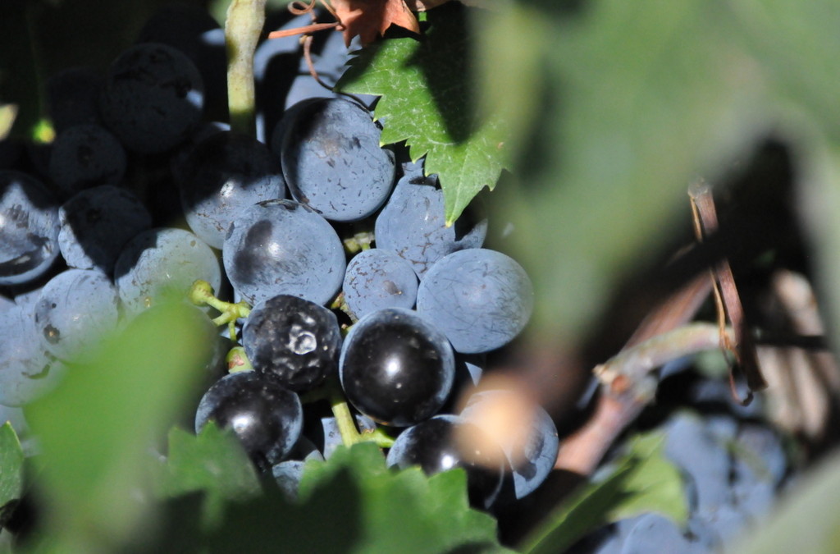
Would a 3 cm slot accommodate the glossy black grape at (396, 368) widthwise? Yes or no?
yes
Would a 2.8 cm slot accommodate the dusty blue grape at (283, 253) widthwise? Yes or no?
yes
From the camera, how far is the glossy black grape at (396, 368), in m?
0.125 m
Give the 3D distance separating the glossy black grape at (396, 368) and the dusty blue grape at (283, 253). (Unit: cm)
2.0 cm
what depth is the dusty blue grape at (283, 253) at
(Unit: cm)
13.0 cm
